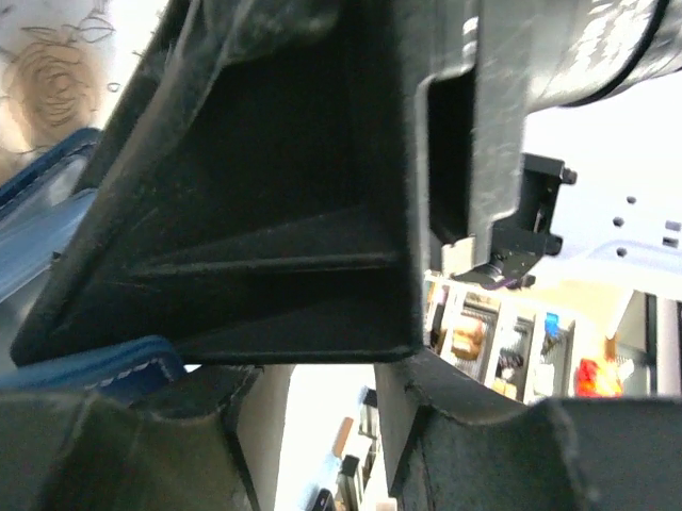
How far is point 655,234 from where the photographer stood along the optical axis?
274 mm

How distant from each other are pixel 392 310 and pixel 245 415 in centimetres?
3.3

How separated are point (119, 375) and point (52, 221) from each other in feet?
0.19

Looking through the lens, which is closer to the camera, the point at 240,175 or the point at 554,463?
the point at 554,463

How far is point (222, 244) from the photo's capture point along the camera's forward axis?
0.268 ft

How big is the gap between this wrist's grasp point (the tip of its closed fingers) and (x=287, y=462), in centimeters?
31.4

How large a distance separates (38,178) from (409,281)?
0.336ft

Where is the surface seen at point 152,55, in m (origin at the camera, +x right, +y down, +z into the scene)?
(-0.046, -0.048, 0.110)

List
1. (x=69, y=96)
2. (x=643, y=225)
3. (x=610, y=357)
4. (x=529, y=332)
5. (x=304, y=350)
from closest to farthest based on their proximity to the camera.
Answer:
(x=304, y=350)
(x=69, y=96)
(x=643, y=225)
(x=610, y=357)
(x=529, y=332)

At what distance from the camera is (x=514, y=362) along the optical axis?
3.98 meters

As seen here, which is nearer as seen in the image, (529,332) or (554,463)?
(554,463)

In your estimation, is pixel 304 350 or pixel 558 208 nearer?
pixel 304 350

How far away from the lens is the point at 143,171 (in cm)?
7.0

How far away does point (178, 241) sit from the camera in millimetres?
80

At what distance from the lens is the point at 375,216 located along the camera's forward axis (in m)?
0.08

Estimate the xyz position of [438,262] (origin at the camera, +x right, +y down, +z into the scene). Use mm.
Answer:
(20, 1, 95)

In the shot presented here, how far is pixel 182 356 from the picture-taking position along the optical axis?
9.0 centimetres

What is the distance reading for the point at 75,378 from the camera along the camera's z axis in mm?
79

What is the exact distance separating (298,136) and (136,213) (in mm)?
30

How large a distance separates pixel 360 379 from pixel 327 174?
61.7 cm

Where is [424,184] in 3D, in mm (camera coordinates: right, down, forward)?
(13, -11, 70)

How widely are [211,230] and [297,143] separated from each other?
2.2 centimetres

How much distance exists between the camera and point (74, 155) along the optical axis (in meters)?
0.13

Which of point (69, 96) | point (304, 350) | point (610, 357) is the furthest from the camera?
point (610, 357)

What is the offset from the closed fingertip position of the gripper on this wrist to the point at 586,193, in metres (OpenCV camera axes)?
(0.157, -0.059, 0.138)

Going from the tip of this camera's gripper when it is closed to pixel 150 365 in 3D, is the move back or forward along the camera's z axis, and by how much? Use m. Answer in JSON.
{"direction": "back", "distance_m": 0.064}

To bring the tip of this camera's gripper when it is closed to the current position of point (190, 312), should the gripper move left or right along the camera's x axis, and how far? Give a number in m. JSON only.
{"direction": "left", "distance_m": 0.025}
